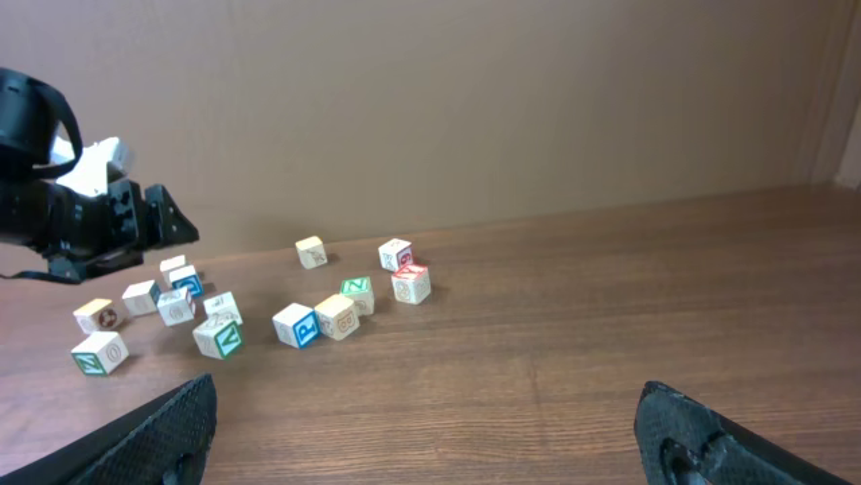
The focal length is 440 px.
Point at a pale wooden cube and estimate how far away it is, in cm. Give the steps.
Location: (297, 329)
Edges: (278, 338), (315, 313)
Span in pixels = sqrt((315 - 278)^2 + (338 - 313)^2) = 45 px
Actual span: about 4.5 cm
Distance = focal length * actual span / span in pixels = 440 * 4.5 / 45 = 44.0 cm
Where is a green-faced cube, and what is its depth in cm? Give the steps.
Location: (357, 288)
Edges: (357, 278), (357, 311)
Span in pixels = 311 - 278 = 33 px
Actual span: about 3.5 cm
Distance = focal length * actual span / span in pixels = 440 * 3.5 / 33 = 46.7 cm
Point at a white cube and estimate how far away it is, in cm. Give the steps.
Location: (100, 352)
Edges: (88, 338), (114, 369)
Span in pixels = sqrt((114 - 88)^2 + (369 - 338)^2) = 40 px
Actual span: about 4.0 cm
Distance = focal length * actual span / span in pixels = 440 * 4.0 / 40 = 44.0 cm
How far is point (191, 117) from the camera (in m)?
0.577
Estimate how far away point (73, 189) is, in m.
0.368
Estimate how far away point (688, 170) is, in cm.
59.8
